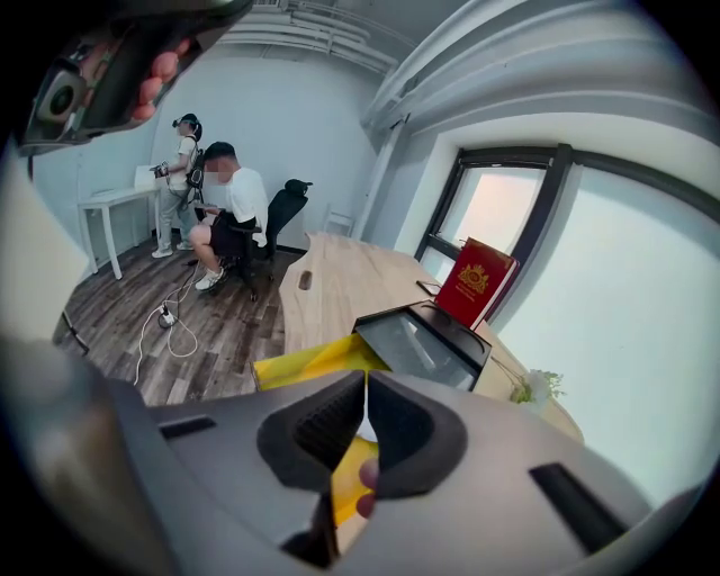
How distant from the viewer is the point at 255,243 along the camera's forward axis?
3.918 feet

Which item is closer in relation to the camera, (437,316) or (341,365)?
(341,365)

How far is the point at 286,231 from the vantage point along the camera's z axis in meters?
2.25

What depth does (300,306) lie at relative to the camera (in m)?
0.37

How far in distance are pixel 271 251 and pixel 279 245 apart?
1051 mm

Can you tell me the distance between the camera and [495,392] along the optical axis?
27.6 cm

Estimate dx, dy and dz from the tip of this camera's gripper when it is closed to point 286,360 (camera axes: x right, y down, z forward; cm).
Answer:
(-9.8, 4.7, 9.7)

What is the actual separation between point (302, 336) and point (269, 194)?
2.42 m

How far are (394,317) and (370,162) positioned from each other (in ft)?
7.87

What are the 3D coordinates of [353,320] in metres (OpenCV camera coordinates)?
(-0.026, 0.080, 0.390)

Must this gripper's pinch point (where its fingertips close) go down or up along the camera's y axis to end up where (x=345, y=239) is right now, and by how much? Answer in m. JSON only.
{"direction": "up", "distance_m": 0.366}

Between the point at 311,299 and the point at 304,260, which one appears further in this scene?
the point at 304,260

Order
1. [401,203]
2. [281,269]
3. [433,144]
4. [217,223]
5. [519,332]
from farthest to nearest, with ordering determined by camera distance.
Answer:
[281,269] > [401,203] > [433,144] > [217,223] > [519,332]

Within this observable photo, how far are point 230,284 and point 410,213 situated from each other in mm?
1807

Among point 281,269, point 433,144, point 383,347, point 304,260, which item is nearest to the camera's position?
point 383,347

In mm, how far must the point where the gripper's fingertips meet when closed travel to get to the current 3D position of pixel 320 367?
174

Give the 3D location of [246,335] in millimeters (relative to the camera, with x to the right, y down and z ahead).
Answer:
(-824, 348, 1017)

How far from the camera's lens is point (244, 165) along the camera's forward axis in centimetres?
165.8

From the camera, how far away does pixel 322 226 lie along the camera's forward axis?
2.33m

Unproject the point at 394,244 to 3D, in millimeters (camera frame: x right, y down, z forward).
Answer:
(277, -391, 1554)

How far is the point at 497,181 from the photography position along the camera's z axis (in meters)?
0.92

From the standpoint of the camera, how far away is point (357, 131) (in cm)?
174.0

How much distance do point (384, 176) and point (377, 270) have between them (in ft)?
5.52

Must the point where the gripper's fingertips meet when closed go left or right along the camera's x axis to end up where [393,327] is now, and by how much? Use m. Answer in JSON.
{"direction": "right", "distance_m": 0.060}

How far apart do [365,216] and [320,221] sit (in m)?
0.73

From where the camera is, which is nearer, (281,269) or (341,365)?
(341,365)

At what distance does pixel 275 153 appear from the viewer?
5.538ft
